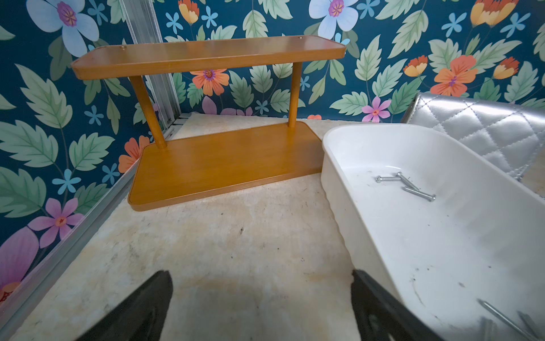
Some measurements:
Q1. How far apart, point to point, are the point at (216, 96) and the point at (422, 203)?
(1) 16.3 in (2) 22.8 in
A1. (1) 16.3 in

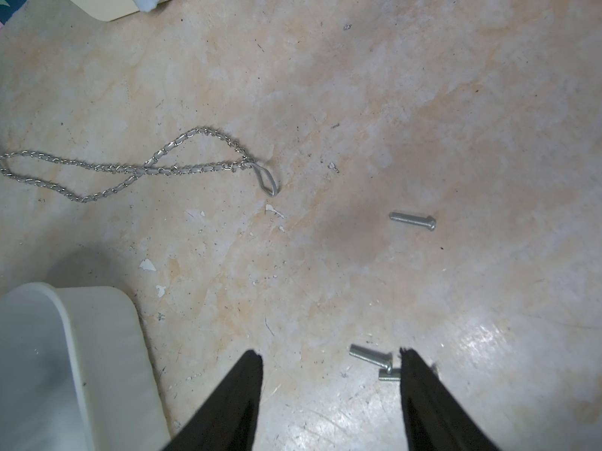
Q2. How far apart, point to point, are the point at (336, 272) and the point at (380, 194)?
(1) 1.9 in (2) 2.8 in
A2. (2) 2.8 in

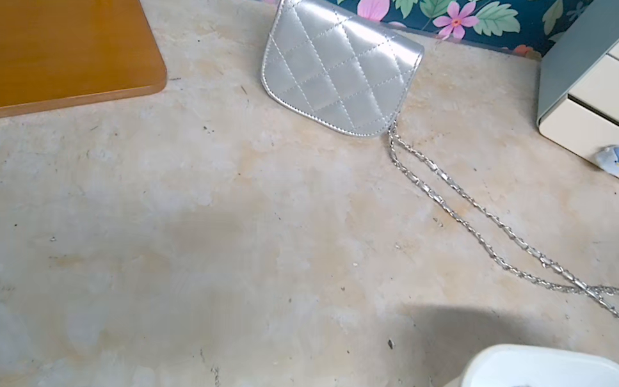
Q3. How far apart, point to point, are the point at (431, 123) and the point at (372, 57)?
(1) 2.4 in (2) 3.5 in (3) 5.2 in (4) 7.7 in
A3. (3) 5.2 in

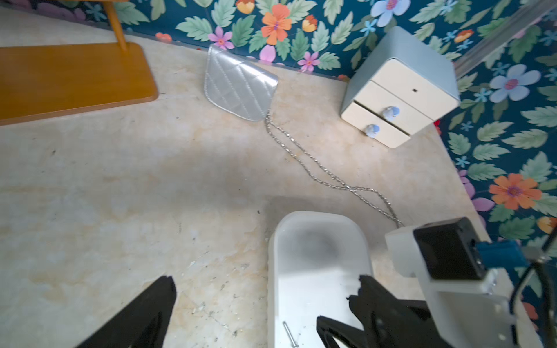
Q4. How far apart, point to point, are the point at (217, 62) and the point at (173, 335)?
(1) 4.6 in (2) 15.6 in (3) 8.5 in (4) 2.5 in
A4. (2) 15.6 in

